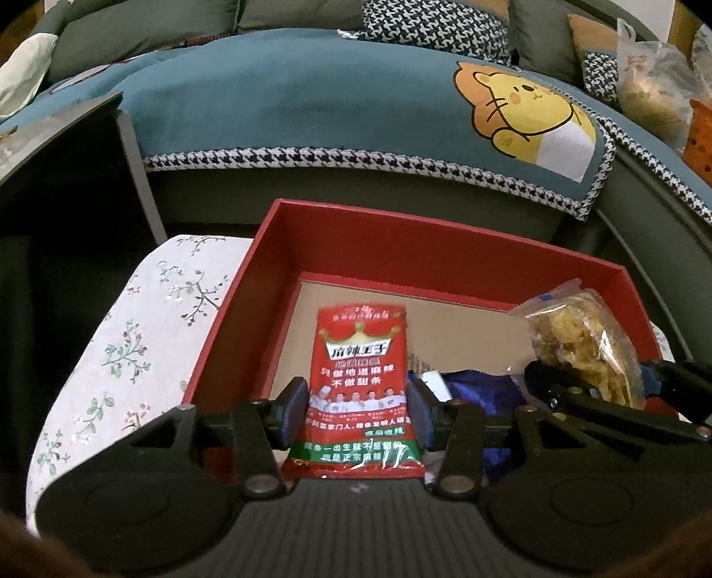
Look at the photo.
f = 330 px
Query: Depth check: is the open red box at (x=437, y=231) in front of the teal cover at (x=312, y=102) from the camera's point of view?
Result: Yes.
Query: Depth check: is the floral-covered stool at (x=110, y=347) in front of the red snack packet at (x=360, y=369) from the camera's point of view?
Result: No.
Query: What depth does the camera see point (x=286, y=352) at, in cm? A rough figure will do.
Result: 22 cm.
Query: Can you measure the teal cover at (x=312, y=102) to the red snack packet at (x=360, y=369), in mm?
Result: 326 mm.
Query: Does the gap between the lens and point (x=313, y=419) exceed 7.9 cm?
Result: Yes.
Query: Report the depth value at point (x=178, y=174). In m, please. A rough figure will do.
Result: 0.39 m.
